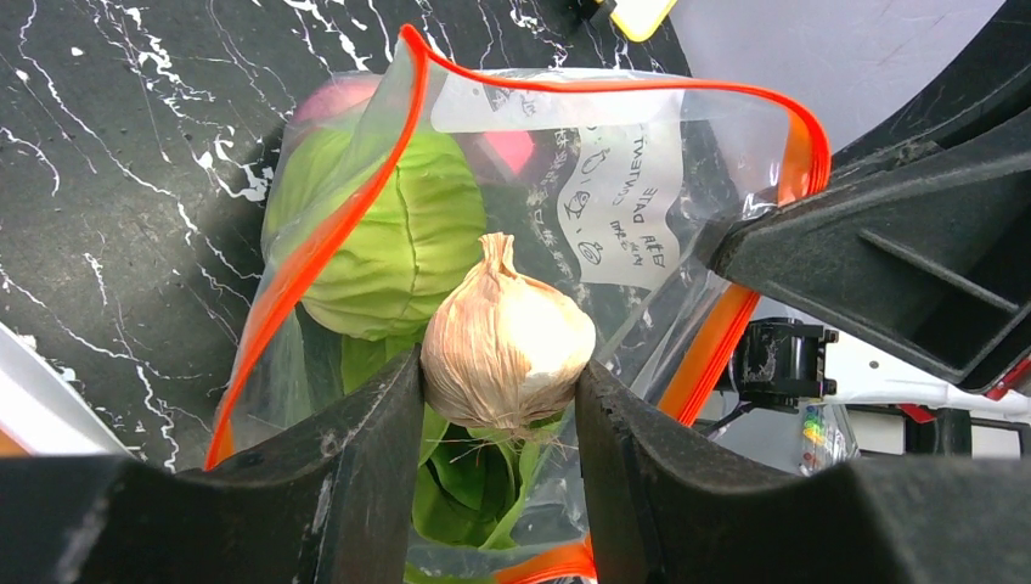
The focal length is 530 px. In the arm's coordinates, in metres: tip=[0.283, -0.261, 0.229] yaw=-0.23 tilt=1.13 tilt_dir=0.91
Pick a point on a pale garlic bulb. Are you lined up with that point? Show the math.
Pale garlic bulb: pixel (510, 331)
Spot straight below the gripper: (263, 352)
Offset right in the image ≈ -0.014 m (measured in the arm's xy plane; from this camera angle, the point appears right of the landing spot)
Offset up in the image ≈ 0.008 m
Image right, in the arm's axes = (cos(yaw), sin(yaw)) = (cos(-0.23), sin(-0.23)) = (0.974, -0.228)
Image up, in the arm's axes = (-sin(yaw), cos(yaw)) = (0.228, 0.974)
Move = offset right · image right + offset up · image up = -0.014 · (0.974, -0.228) + 0.008 · (0.228, 0.974) = (-0.012, 0.011) m
Target = tip + move = (0.283, -0.261) + (-0.012, 0.011) = (0.271, -0.250) m
Distance to move = √((-0.012)² + 0.011²) = 0.016 m
Lined up (within 0.02 m)? 0.016 < 0.02, so yes
